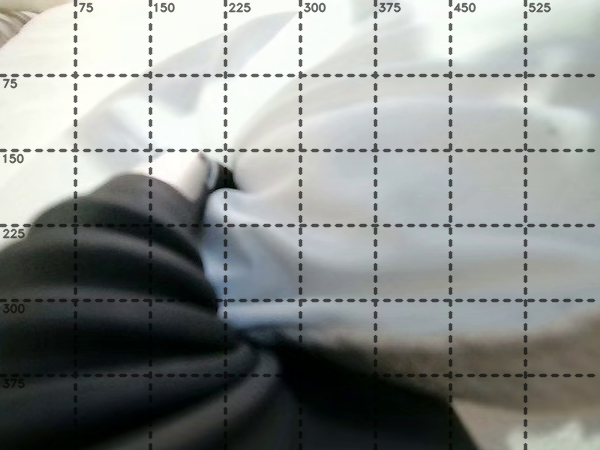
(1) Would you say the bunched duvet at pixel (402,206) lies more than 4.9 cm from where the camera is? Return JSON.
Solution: {"value": true}
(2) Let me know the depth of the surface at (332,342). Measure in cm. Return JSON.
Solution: {"value_cm": 6.7}
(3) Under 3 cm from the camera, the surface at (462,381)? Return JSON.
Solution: {"value": false}
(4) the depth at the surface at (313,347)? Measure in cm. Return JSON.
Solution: {"value_cm": 6.9}
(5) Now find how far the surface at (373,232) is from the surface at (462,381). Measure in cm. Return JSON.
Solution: {"value_cm": 4.0}
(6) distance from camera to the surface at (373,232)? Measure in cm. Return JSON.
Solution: {"value_cm": 7.6}
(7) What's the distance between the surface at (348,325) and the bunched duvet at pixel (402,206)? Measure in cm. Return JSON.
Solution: {"value_cm": 3.6}
